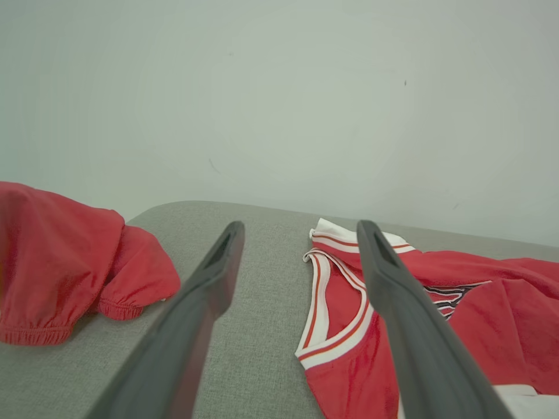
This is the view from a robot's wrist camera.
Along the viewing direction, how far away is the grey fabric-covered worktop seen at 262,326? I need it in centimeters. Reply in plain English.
The depth of the grey fabric-covered worktop seen at 262,326 is 25.8 cm.
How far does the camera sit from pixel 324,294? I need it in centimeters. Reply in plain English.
The camera is separated from pixel 324,294 by 28.7 cm.
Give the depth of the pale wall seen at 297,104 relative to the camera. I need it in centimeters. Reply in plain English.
The distance between the lens and the pale wall seen at 297,104 is 56.7 cm.
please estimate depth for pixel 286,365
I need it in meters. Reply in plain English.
The depth of pixel 286,365 is 0.227 m.
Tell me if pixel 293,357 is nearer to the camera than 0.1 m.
Nope.
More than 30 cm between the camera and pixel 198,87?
Yep.
